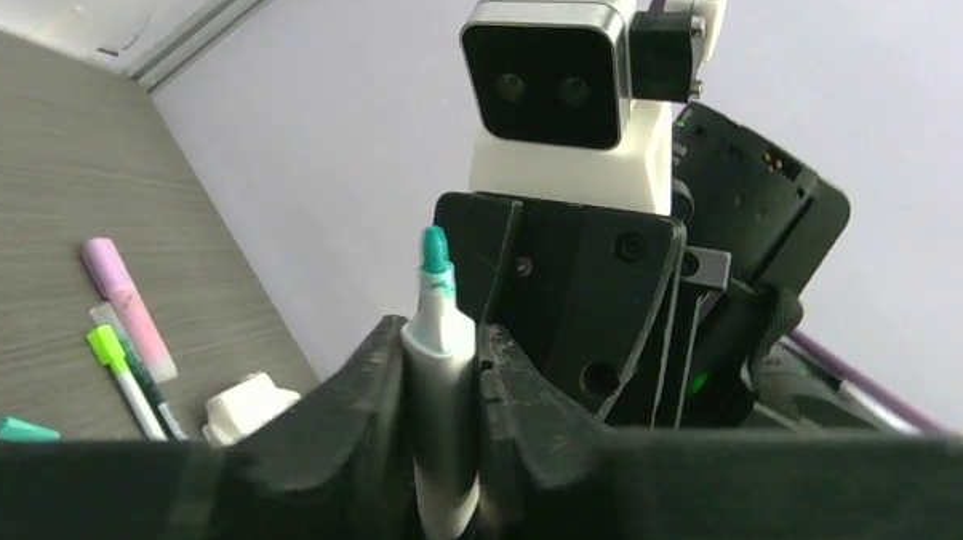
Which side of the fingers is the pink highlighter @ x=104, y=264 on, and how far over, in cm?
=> Left by 25 cm
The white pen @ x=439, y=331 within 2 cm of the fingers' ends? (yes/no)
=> No
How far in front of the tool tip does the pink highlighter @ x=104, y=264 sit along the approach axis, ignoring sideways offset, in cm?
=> 23 cm
